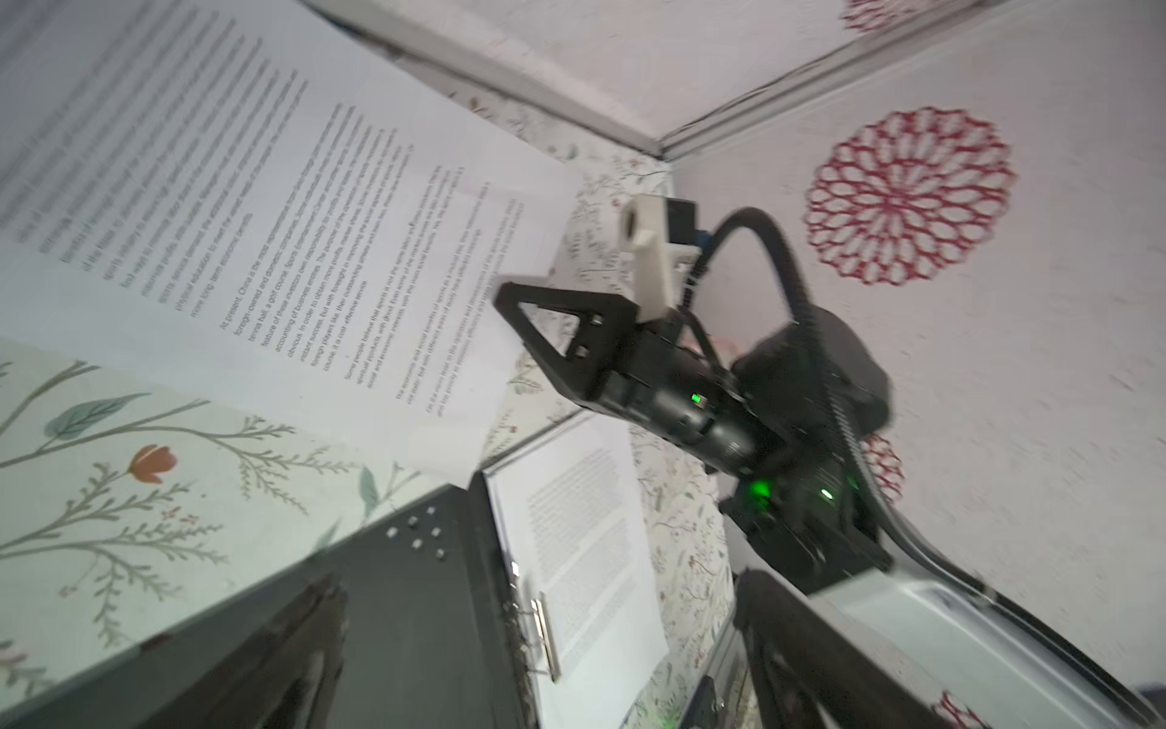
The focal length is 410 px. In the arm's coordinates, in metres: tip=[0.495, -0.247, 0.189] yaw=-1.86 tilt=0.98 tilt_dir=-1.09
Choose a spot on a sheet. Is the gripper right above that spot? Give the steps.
Sheet: pixel (269, 223)
Spot straight below the gripper: (286, 502)
Gap right in the image ≈ -0.019 m
Gap up in the image ≈ 0.142 m
Image right, in the arm's axes = (cos(yaw), sin(yaw)) = (cos(-1.86), sin(-1.86)) = (-0.285, -0.958)
Image up, in the arm's axes = (-sin(yaw), cos(yaw)) = (0.958, -0.285)
Move = gap right · image right + gap up · image up = -0.019 · (-0.285, -0.958) + 0.142 · (0.958, -0.285) = (0.141, -0.022) m
Target = tip + move = (0.495, -0.247) + (0.141, -0.022) = (0.636, -0.269) m
Length of the move = √(0.141² + (-0.022)²) = 0.143 m
Lined up (within 0.02 m)? 0.143 ≥ 0.02, so no
